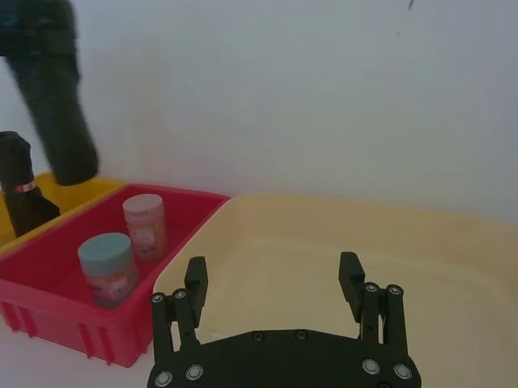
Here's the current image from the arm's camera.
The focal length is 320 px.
The distance from the camera to the beige tub located at (272, 246) is 46 cm.
Along its longest axis, the pink-lidded jar located at (144, 214) measures 9 cm.
The camera sees the pink-lidded jar located at (144, 214) at a depth of 40 cm.
